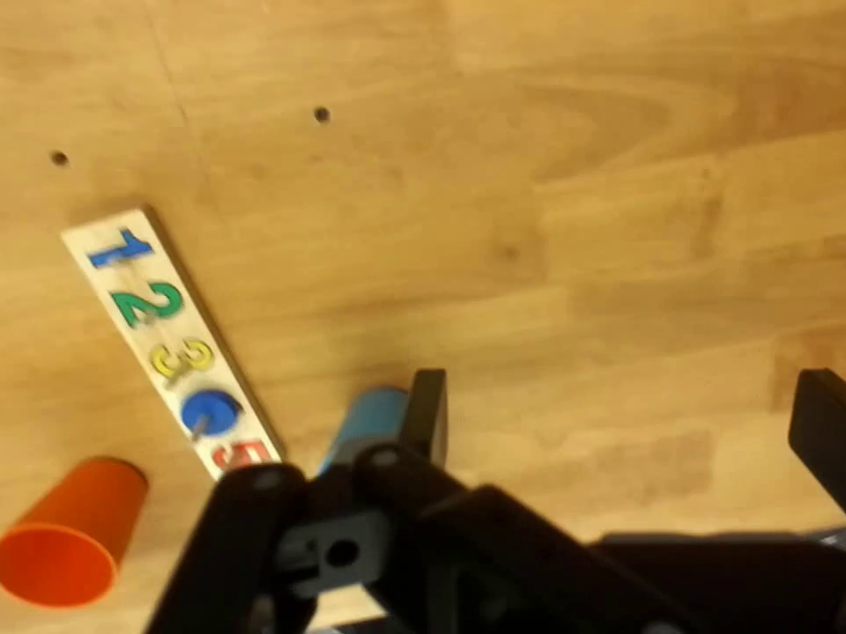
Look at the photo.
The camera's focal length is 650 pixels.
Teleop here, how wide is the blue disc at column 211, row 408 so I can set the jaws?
approx. 1.6 in
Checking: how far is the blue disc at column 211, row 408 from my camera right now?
approx. 18.0 in
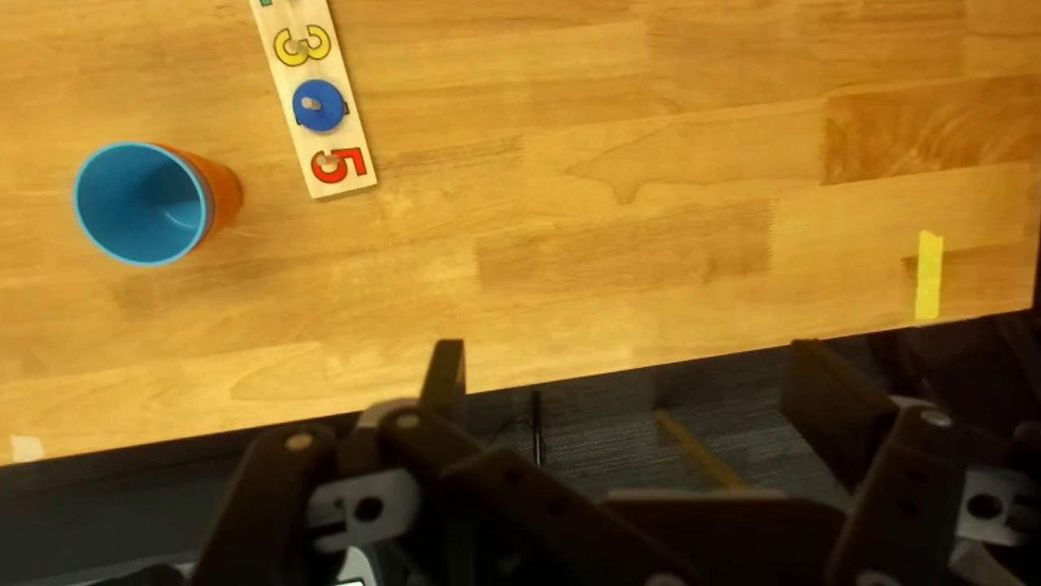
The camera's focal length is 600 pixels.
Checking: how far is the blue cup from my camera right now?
approx. 16.9 in
